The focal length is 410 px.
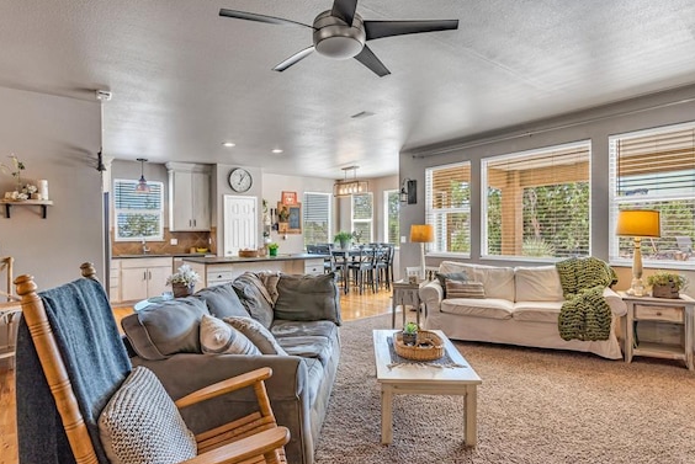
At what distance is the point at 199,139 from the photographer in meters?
5.82

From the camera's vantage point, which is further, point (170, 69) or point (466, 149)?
point (466, 149)

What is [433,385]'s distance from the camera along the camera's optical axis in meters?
2.23

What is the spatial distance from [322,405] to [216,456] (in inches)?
50.5

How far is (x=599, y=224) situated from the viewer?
461cm

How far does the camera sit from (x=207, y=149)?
6518 mm

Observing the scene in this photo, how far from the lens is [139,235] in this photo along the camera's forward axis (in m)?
7.46

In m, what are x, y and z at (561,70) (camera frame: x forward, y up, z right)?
(3.49, 1.37, 1.81)

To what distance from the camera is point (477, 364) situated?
12.1 feet

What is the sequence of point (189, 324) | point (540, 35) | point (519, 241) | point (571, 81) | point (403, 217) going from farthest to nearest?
point (403, 217), point (519, 241), point (571, 81), point (540, 35), point (189, 324)

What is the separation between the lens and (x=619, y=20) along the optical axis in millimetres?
2635

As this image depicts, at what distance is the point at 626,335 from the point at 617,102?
2.47m

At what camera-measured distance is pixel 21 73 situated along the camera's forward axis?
130 inches

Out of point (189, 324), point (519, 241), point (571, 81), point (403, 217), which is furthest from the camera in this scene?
point (403, 217)

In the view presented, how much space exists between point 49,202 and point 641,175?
5.87 meters

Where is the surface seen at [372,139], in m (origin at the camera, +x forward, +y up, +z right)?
(5.93, 1.34, 0.36)

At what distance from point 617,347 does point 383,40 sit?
3408 mm

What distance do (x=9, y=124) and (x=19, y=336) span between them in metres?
3.56

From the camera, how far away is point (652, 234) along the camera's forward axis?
12.1 feet

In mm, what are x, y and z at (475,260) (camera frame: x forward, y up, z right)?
(5891, -410, 1836)

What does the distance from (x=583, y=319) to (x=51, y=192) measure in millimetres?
5131

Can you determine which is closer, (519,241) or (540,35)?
(540,35)

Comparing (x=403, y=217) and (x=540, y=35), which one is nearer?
(x=540, y=35)
